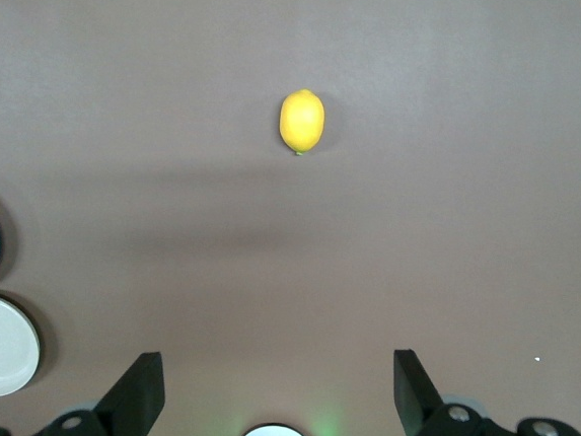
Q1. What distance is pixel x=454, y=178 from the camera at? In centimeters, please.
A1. I'd estimate 60.1 cm.

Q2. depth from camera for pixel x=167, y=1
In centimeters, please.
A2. The depth is 55.4 cm.

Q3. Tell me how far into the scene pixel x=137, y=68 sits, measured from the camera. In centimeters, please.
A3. Roughly 57.9 cm.

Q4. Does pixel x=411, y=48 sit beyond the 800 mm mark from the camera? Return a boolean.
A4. false

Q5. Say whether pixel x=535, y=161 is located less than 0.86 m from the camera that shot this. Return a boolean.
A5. true

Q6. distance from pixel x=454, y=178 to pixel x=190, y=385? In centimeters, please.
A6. My estimate is 57.9 cm.

